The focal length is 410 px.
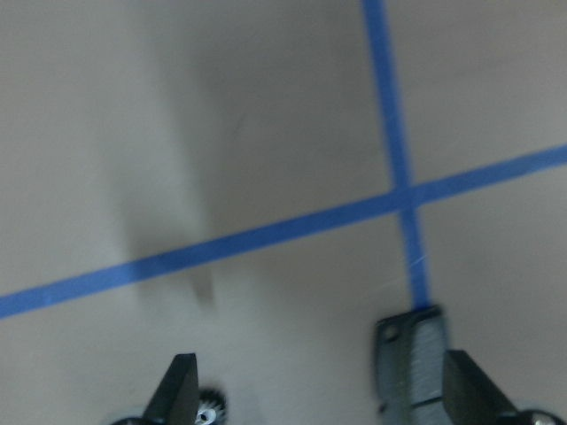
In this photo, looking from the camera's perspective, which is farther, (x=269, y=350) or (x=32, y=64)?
(x=269, y=350)

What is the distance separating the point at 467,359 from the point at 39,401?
7.44 inches

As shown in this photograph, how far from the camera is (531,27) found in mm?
195

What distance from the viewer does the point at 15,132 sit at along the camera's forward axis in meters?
0.174

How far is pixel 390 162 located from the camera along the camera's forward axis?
196 millimetres

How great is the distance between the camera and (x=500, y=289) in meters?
0.215

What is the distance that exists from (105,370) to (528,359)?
22.0cm

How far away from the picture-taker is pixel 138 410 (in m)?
0.199

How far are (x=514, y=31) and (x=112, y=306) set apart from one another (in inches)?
9.00

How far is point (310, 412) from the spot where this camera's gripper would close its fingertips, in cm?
6.8

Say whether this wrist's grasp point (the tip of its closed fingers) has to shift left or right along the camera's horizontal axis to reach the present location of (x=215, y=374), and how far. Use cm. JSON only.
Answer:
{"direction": "left", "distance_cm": 4.7}

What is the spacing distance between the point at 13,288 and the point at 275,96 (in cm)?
14.6

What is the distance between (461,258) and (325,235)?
72mm

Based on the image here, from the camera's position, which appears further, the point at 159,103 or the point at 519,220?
the point at 519,220

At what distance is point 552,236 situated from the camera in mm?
214

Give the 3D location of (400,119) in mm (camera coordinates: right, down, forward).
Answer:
(54, -45, 194)

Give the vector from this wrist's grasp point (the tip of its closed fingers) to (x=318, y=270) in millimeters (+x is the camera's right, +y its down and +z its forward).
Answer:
(3, -30, 40)

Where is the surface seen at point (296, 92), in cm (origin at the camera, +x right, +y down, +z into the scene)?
(0.5, -5.5, 18.6)

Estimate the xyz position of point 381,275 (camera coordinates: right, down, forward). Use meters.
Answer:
(0.048, 0.031, 0.205)

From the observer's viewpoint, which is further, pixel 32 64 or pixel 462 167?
pixel 462 167

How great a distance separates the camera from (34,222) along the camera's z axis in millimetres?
180

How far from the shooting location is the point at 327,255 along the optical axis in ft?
0.655

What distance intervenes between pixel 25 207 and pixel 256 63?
4.70 inches

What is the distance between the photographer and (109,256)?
0.612 ft

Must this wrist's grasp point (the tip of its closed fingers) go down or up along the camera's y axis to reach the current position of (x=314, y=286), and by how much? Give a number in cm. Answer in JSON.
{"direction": "up", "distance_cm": 2.2}
